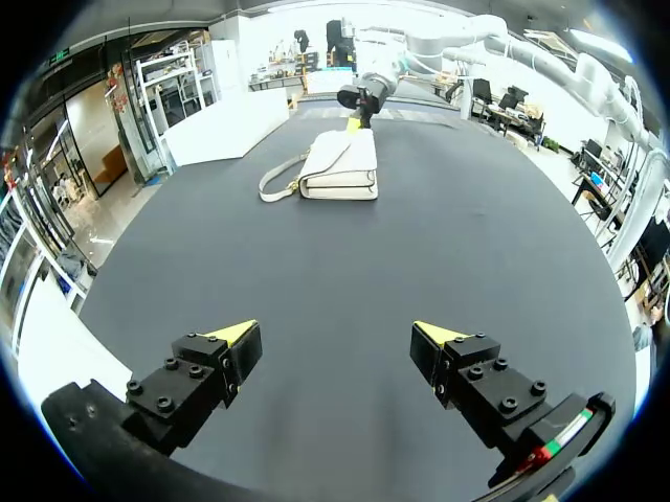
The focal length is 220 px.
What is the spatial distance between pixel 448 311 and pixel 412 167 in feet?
1.170

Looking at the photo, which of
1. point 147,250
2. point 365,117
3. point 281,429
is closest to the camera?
point 281,429

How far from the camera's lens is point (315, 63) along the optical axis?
342.2cm

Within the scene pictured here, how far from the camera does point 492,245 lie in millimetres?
304

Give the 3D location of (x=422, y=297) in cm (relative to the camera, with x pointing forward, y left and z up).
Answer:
(25.6, -10.9, -6.0)

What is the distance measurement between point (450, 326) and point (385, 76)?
0.588m

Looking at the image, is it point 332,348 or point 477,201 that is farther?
point 477,201

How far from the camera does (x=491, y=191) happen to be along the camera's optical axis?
0.408 m

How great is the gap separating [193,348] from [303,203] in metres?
0.348

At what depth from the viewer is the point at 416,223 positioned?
345 millimetres

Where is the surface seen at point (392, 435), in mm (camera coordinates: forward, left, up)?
(153, -56, -181)

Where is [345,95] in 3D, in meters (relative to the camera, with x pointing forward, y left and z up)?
(0.469, -0.029, 0.394)

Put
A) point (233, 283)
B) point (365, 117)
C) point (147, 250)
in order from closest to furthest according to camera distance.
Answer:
point (233, 283) < point (147, 250) < point (365, 117)

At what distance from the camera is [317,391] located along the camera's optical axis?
0.625ft

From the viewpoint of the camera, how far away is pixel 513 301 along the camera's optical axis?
0.233 m

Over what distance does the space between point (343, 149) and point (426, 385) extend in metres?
0.401

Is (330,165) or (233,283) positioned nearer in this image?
(233,283)

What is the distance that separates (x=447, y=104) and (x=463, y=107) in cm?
64.5

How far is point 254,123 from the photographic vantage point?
0.573 m

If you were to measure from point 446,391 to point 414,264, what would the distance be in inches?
9.37

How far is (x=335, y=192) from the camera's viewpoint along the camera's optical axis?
381 millimetres

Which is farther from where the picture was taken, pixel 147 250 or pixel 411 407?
pixel 147 250

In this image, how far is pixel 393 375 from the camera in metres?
0.197
